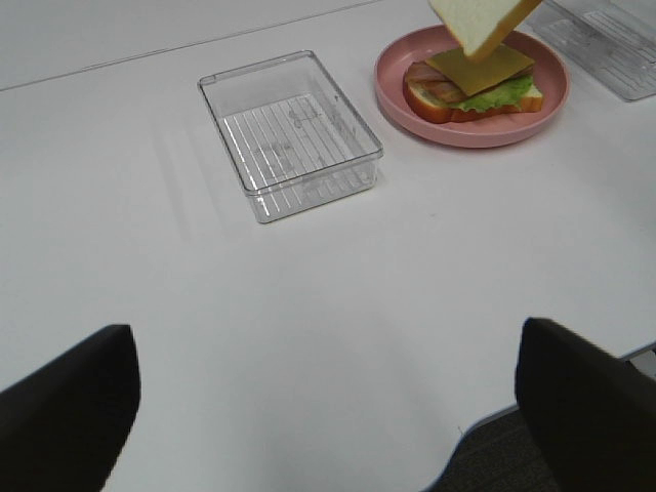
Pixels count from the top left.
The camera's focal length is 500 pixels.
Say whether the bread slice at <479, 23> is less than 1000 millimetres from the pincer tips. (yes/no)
yes
